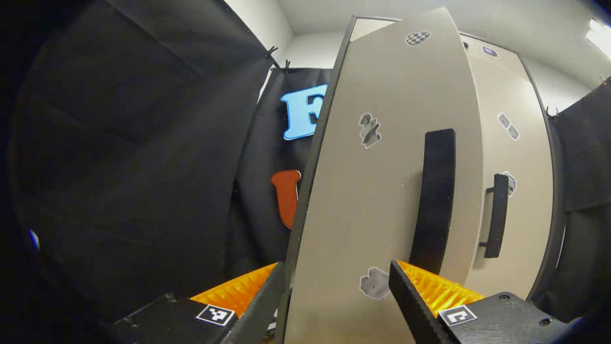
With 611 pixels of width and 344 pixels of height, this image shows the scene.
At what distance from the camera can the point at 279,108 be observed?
109.5cm

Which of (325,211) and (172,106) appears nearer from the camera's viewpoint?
(325,211)

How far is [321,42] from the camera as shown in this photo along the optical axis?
1.661 metres

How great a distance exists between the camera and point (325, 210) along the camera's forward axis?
0.346 metres

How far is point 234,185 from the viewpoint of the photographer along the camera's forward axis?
101.0 centimetres

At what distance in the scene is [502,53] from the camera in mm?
308

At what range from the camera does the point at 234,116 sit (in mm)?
957

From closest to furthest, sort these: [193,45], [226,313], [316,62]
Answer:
[226,313], [193,45], [316,62]

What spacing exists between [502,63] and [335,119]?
485 mm

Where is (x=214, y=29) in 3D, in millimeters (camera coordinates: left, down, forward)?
(414, -646, 642)

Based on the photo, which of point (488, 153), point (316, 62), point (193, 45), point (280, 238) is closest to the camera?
point (488, 153)

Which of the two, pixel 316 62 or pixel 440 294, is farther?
pixel 316 62

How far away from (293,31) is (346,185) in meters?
2.191

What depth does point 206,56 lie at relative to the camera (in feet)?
2.266

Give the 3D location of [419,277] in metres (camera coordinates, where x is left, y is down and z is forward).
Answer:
(-0.068, 0.078, 0.108)

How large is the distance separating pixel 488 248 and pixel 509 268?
4.79 inches

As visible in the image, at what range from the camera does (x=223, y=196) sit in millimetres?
943

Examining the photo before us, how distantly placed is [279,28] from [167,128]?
1600 mm

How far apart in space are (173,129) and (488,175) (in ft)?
2.944

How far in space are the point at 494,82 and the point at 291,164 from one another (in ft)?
2.861

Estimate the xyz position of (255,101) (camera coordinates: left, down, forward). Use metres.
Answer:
(0.277, -0.415, 1.076)

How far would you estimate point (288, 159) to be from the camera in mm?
1012

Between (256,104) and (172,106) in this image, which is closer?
(172,106)
